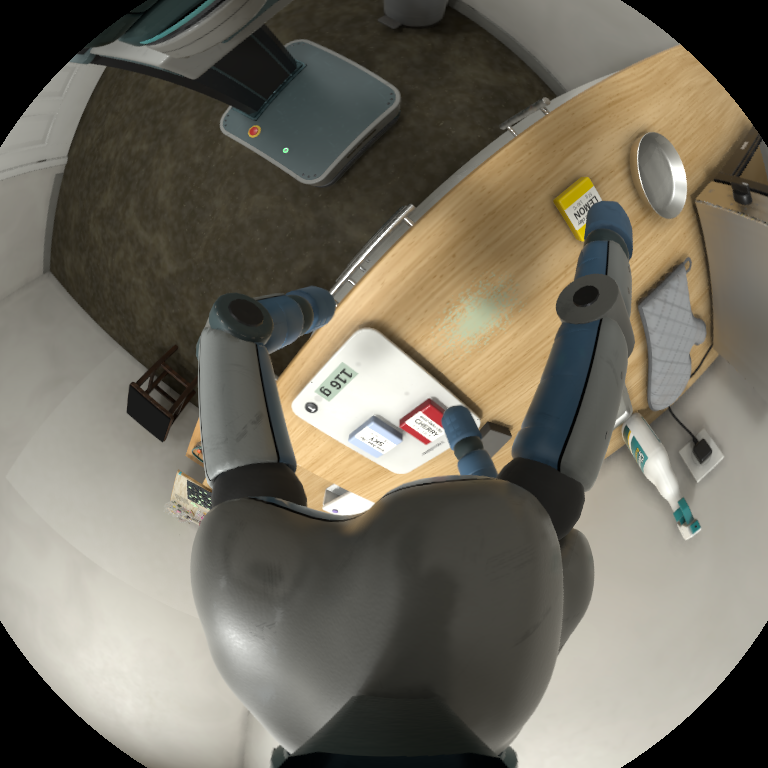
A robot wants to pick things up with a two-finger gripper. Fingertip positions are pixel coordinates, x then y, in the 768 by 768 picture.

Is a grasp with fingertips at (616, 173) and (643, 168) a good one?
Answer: Yes

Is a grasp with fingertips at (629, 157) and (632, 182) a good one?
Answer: No

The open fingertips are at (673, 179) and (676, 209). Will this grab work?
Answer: No

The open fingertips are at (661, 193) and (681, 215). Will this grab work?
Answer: Yes

